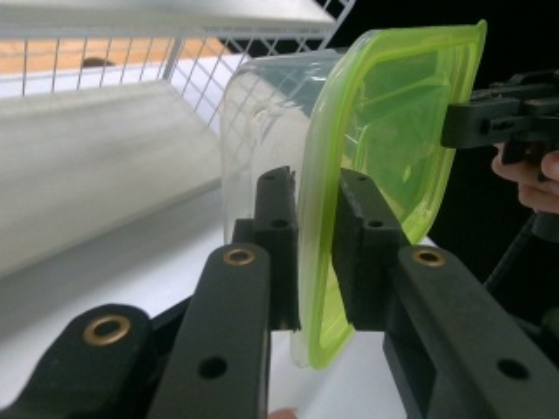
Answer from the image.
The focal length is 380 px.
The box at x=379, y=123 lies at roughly 0.19 m from the camera.
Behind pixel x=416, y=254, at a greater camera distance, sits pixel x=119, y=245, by 0.25 m.
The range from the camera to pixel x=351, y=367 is 0.37 m.
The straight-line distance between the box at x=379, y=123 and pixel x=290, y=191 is 0.10 m.
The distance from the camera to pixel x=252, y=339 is 0.06 m.
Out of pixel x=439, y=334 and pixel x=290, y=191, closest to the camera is pixel x=439, y=334.
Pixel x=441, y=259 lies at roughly 0.08 m from the camera.
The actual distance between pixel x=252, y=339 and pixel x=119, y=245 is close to 0.30 m.
